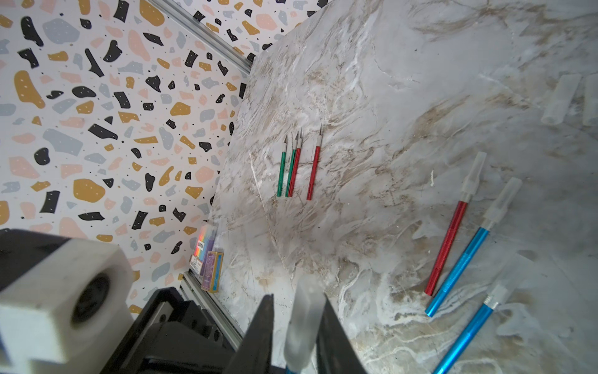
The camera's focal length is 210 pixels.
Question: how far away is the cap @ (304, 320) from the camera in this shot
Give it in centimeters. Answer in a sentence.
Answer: The range from the camera to the cap @ (304, 320) is 7.5 cm.

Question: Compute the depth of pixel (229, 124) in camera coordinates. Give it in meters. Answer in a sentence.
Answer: Seen from the camera, pixel (229, 124) lies at a depth of 0.777 m.

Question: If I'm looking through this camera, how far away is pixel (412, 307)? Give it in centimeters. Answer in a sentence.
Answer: Pixel (412, 307) has a depth from the camera of 22.2 cm.

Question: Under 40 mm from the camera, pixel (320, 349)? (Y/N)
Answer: N

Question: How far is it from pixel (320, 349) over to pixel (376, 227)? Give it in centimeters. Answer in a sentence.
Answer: Pixel (320, 349) and pixel (376, 227) sit about 22.2 cm from each other.

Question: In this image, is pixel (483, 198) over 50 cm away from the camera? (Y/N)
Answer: N

